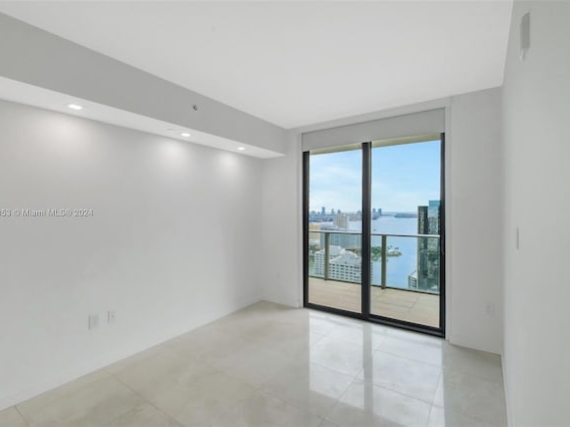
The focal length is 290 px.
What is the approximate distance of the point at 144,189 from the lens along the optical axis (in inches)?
123

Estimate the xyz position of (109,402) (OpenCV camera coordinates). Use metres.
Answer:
(-1.37, 1.48, 2.25)

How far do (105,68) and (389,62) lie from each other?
2290mm

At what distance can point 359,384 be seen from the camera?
2.46 meters

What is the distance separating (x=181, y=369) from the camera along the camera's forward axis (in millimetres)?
2703

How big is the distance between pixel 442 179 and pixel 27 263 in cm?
407

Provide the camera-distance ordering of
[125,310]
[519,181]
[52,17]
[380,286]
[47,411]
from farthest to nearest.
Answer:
[380,286]
[125,310]
[47,411]
[52,17]
[519,181]

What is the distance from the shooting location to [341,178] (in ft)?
13.4

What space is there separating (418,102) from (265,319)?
10.8 ft

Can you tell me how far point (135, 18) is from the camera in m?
1.85

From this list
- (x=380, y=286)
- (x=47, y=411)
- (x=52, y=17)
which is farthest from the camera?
(x=380, y=286)

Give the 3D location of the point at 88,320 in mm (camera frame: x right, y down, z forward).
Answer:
(-1828, 999, 2681)

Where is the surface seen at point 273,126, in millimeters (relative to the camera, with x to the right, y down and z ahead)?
(-171, -1253, 4141)

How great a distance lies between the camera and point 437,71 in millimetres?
2557

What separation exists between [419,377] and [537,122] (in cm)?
234

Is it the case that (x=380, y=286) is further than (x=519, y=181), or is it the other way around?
(x=380, y=286)

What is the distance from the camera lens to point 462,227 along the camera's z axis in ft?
10.1

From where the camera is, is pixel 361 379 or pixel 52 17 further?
pixel 361 379

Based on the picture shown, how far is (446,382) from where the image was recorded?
2.46 m

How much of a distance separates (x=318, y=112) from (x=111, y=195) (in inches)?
99.3

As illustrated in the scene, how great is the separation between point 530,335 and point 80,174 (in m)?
3.32

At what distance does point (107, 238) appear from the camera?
9.27ft
